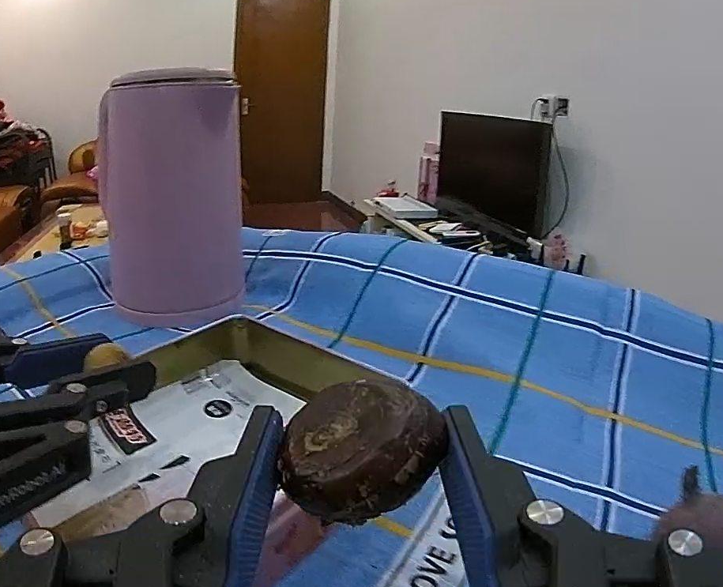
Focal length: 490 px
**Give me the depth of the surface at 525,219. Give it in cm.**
179.6 cm

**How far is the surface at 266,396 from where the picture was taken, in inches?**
12.7 in

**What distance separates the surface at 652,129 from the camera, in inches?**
51.6 in

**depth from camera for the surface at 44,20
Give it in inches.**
124.2 in

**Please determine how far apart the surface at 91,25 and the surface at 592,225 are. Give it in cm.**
424.9 cm

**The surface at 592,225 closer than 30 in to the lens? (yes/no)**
no

